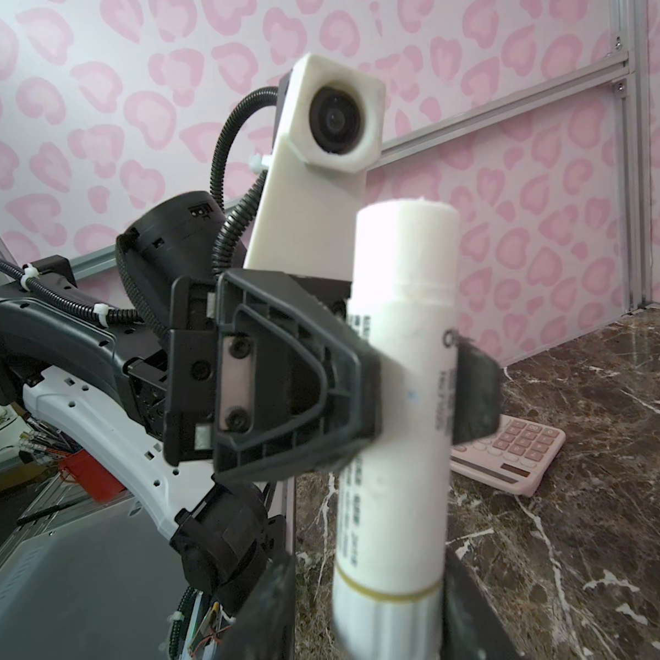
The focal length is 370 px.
> A laser rangefinder at the camera fires one pulse that strikes both the pink calculator at (x=506, y=459) and the white glue stick at (x=407, y=235). Does the reflection off the pink calculator at (x=506, y=459) come back earlier?
A. no
B. yes
A.
> If I slice the image with a vertical cut through the gripper, which piece, left or right, would contain the pink calculator at (x=506, y=459)?
A. right
B. left
A.
